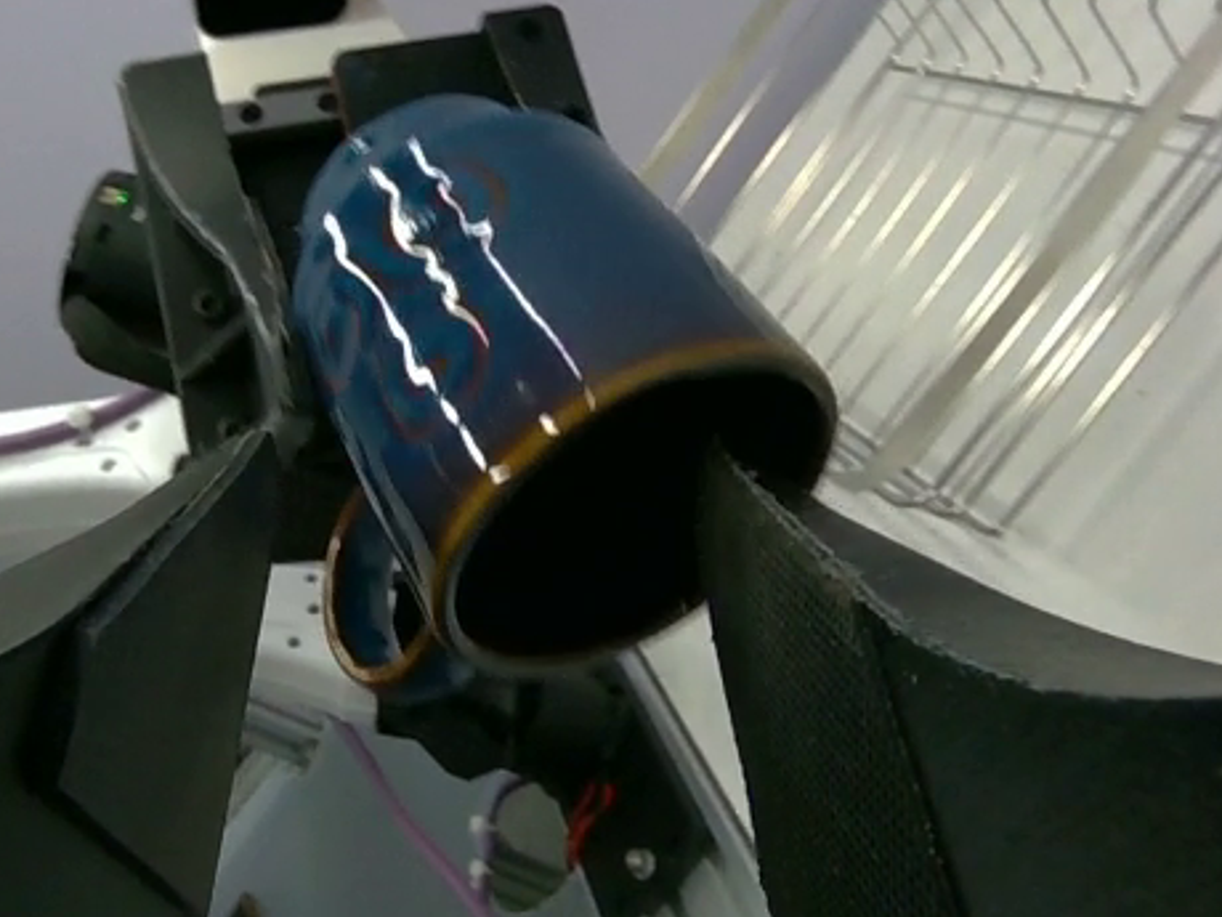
Q: I'm about to grab the dark blue mug seen at column 529, row 346. How wide is it?
A: 65mm
Q: Which object has the greater depth, the dark blue mug seen at column 529, row 346 or the dish rack seen at column 1002, row 147?
A: the dish rack
